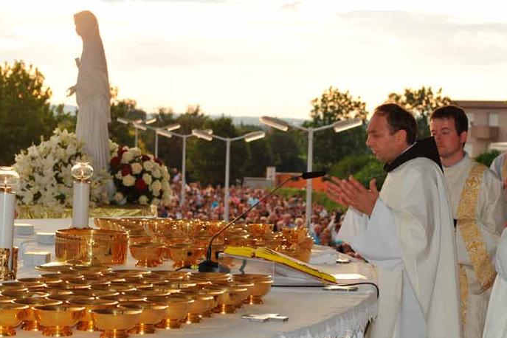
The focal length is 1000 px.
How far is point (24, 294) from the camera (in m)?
3.104
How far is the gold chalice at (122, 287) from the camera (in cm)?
335.7
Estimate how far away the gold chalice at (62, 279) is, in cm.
359.8
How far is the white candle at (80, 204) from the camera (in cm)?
532.0
